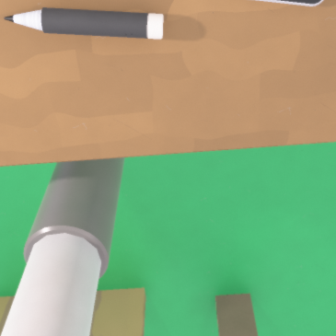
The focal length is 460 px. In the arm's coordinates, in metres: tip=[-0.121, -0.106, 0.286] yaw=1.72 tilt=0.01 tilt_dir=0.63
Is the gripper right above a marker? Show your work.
Marker: at (92, 22)
Spot straight below the gripper: (171, 16)
Gap right in the image ≈ -0.060 m
Gap up in the image ≈ 0.000 m
Image right, in the arm's axes = (cos(yaw), sin(yaw)) = (cos(1.72), sin(1.72)) = (-0.149, 0.989)
Image up, in the arm's axes = (-sin(yaw), cos(yaw)) = (-0.989, -0.149)
Move = gap right · image right + gap up · image up = -0.060 · (-0.149, 0.989) + 0.000 · (-0.989, -0.149) = (0.009, -0.059) m
New position = tip + move = (-0.121, -0.106) + (0.009, -0.059) = (-0.112, -0.165) m
Length of the move = √(0.009² + (-0.059)²) = 0.060 m
Lined up (within 0.02 m)? 0.060 ≥ 0.02, so no
